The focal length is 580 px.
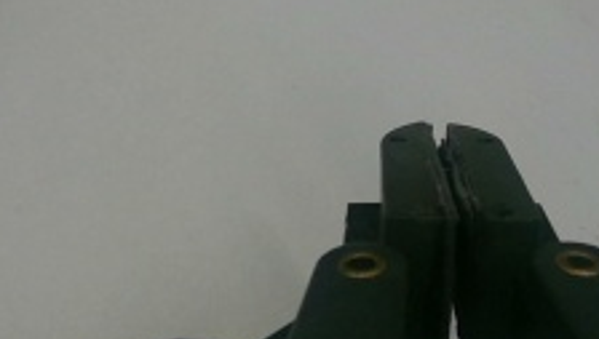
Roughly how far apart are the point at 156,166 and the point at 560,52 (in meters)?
0.167

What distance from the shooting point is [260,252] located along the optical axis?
186 millimetres

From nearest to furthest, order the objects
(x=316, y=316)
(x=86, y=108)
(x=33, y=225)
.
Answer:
(x=316, y=316)
(x=33, y=225)
(x=86, y=108)

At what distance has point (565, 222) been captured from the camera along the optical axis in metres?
0.189

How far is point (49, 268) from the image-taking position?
0.186 metres

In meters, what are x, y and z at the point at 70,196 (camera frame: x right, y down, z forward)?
(-0.072, 0.008, 0.199)

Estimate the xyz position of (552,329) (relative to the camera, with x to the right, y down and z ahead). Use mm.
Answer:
(28, 18, 63)

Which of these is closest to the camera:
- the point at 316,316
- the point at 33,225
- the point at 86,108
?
the point at 316,316

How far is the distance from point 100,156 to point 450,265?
0.156m

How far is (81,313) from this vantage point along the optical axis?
0.178 meters

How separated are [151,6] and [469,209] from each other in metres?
0.201

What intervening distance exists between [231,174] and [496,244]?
137 mm

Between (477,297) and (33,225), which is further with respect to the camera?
(33,225)

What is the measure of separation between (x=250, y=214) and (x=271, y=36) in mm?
82

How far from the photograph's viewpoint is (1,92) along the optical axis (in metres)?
0.223

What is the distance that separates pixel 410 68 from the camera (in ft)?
0.747

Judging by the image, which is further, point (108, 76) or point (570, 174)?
point (108, 76)

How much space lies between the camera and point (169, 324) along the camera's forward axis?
6.90 inches

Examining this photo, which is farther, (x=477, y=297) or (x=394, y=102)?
(x=394, y=102)

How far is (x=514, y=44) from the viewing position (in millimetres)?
235

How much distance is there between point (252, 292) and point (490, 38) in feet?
0.471

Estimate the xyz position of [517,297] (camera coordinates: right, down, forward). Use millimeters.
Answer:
(29, 17, 74)

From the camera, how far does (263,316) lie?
17.6 cm
